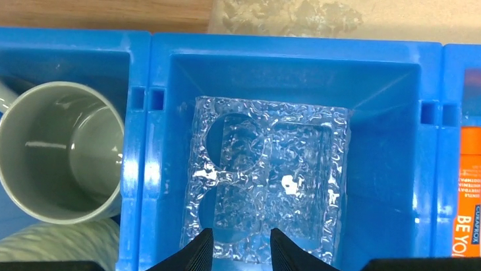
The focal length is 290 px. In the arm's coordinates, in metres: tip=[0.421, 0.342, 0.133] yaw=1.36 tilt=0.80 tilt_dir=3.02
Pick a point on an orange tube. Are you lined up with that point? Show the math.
Orange tube: pixel (467, 220)
Going straight down, the gripper lands at: (242, 231)
Gap right in the picture ~ 0.170 m
Gap up in the picture ~ -0.006 m (measured parallel to the ground, though from here the point appears above the landing spot)
Picture right, in the arm's axes = (cos(yaw), sin(yaw)) = (cos(1.36), sin(1.36)) = (0.209, 0.978)
Picture up, in the arm's axes = (-sin(yaw), cos(yaw)) = (-0.978, 0.209)
Move = gap right * picture right + gap up * picture up = 0.170 * (0.209, 0.978) + (-0.006) * (-0.978, 0.209) = (0.041, 0.165) m
New position = tip + move = (0.421, 0.342) + (0.041, 0.165) = (0.462, 0.507) m
Distance to move = sqrt(0.041**2 + 0.165**2) = 0.170 m
Lined up (within 0.02 m)? 0.170 >= 0.02, so no
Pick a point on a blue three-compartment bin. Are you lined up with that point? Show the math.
Blue three-compartment bin: pixel (395, 80)
Going straight down, the gripper lands at: (242, 231)
Gap right in the picture ~ 0.088 m
Gap up in the picture ~ 0.084 m
Picture right, in the arm's axes = (cos(yaw), sin(yaw)) = (cos(1.36), sin(1.36)) = (0.209, 0.978)
Picture up, in the arm's axes = (-sin(yaw), cos(yaw)) = (-0.978, 0.209)
Move = gap right * picture right + gap up * picture up = 0.088 * (0.209, 0.978) + 0.084 * (-0.978, 0.209) = (-0.064, 0.104) m
New position = tip + move = (0.421, 0.342) + (-0.064, 0.104) = (0.357, 0.446) m
Distance to move = sqrt((-0.064)**2 + 0.104**2) = 0.122 m
Lined up (within 0.02 m)? 0.122 >= 0.02, so no
